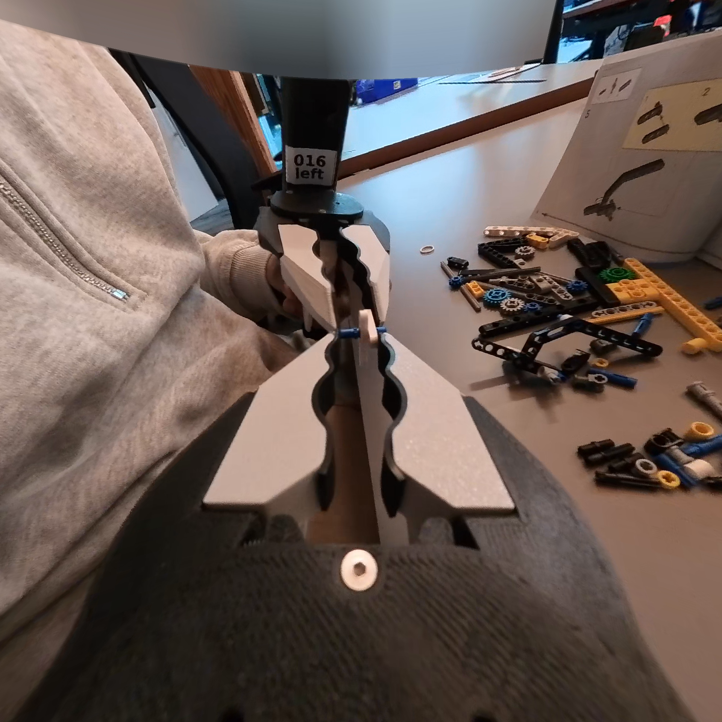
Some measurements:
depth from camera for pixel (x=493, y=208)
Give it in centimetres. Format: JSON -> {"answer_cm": 40}
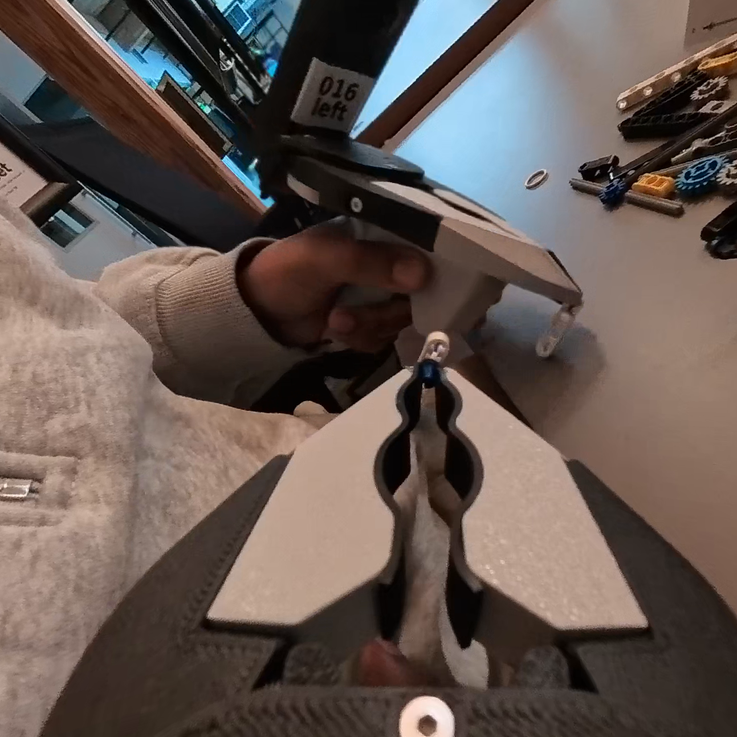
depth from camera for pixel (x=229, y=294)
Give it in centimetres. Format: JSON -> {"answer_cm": 26}
